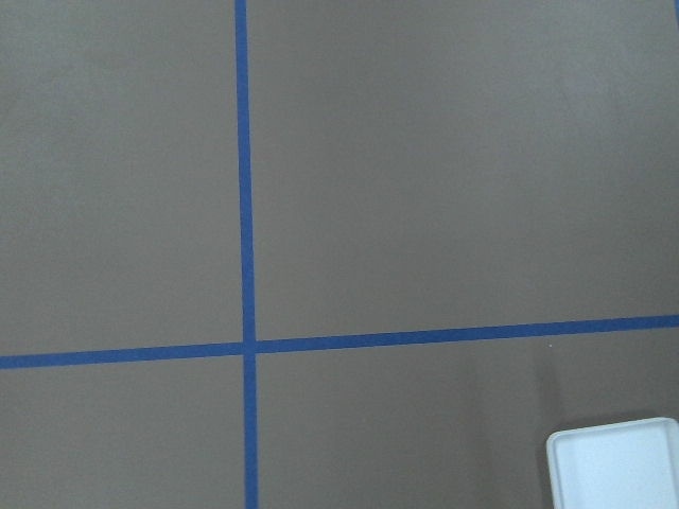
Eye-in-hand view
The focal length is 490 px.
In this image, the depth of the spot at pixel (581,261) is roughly 0.41 m.
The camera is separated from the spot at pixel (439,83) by 0.43 m.
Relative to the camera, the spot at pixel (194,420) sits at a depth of 0.38 m.
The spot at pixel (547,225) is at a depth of 0.42 m.
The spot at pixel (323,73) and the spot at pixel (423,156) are 0.11 m apart.
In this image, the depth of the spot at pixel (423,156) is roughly 0.42 m.
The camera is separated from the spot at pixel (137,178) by 0.41 m.
